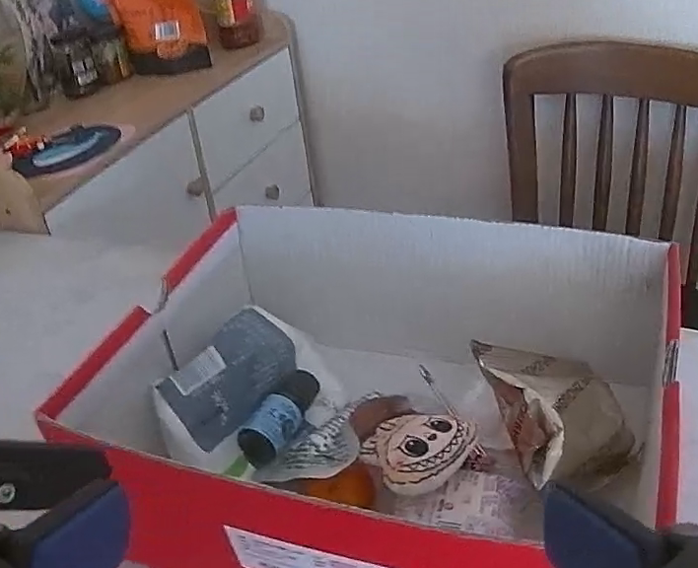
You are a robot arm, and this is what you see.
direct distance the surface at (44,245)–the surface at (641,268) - 561mm
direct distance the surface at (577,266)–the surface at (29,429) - 373mm
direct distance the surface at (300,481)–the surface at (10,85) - 796mm
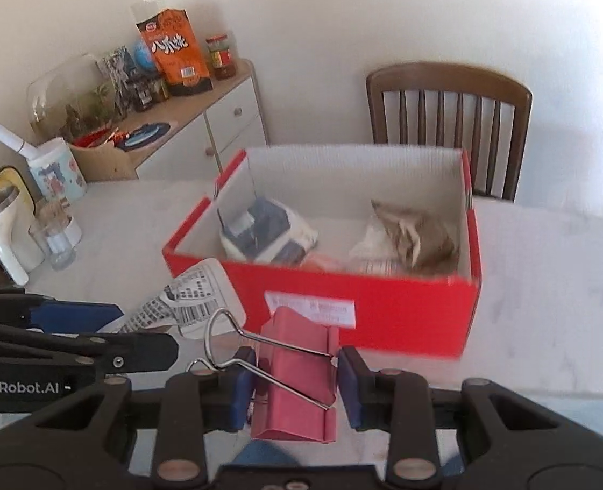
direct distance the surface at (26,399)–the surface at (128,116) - 1085mm
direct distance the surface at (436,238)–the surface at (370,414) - 345mm
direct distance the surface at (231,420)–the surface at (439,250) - 360mm
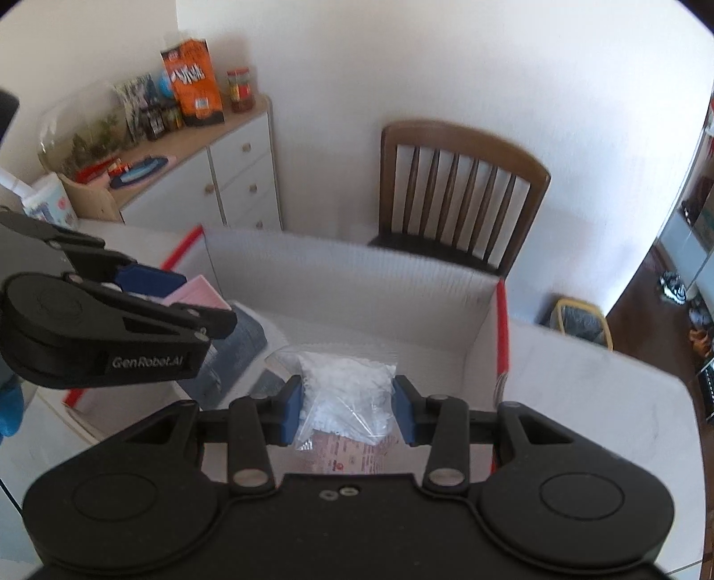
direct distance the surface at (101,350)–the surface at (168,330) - 32mm
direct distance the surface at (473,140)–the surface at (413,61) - 256mm
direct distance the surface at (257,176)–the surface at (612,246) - 1136mm
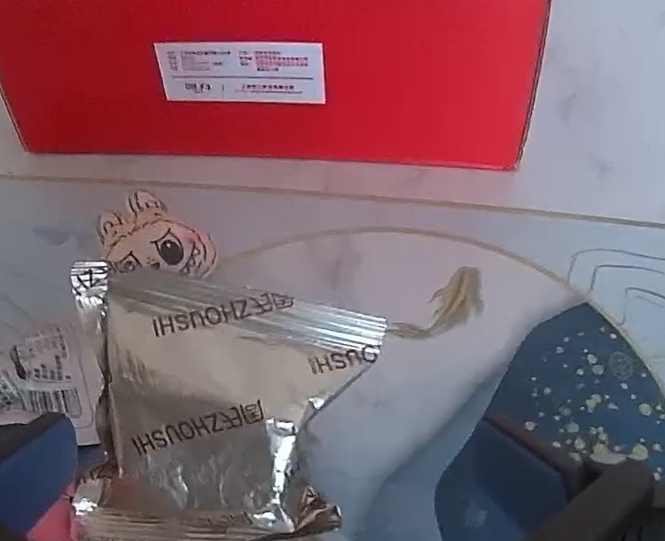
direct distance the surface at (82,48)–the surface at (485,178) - 211mm
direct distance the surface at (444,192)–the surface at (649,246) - 106mm
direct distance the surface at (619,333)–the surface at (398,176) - 134mm
